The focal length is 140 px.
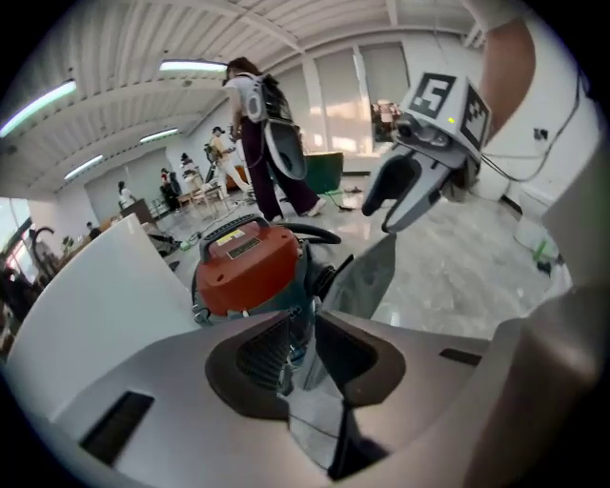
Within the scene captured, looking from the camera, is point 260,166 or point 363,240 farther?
point 260,166

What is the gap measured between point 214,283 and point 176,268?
1.348 meters

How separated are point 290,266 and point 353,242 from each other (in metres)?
0.787

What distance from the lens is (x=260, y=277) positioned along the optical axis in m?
0.197

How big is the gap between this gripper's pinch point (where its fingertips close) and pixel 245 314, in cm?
13.4

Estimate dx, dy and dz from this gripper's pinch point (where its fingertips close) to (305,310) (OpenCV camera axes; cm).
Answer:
(-0.4, 7.2, 13.9)

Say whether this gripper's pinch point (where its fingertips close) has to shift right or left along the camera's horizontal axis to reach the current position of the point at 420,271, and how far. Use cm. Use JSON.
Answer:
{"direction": "right", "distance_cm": 59.1}

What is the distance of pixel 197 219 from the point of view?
2179 millimetres

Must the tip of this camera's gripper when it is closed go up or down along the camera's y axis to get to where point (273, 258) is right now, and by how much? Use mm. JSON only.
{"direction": "up", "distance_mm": 29}

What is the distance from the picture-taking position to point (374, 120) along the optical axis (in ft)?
6.783

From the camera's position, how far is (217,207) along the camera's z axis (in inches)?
98.39

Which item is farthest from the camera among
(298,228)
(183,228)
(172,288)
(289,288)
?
(183,228)

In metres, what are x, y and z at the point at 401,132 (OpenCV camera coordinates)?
(0.116, -0.130, 0.126)

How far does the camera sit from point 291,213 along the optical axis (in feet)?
4.912

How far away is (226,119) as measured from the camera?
3112 millimetres

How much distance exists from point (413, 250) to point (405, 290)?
0.318 meters

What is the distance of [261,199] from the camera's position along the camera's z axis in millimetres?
1244

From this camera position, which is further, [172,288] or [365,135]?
[365,135]

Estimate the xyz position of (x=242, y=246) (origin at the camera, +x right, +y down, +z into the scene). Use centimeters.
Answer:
(-11.0, 0.8, 24.9)

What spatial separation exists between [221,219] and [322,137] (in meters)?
2.552

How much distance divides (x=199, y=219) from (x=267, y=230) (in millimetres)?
2519

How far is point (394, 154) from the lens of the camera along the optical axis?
0.500 feet

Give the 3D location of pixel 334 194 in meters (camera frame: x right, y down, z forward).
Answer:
(0.399, -0.617, 1.810)

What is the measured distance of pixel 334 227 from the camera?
3.705 ft

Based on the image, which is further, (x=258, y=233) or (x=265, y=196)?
(x=265, y=196)

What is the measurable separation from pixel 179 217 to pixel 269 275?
391.1cm

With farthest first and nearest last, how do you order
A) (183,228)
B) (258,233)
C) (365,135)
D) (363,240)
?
1. (365,135)
2. (183,228)
3. (363,240)
4. (258,233)
